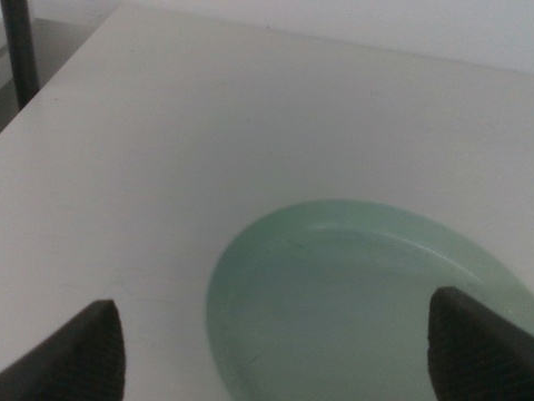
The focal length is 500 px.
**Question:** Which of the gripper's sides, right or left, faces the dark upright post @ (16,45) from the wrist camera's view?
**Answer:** left

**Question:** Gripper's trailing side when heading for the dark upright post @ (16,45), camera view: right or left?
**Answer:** right

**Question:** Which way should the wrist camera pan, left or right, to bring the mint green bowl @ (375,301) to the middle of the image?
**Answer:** right

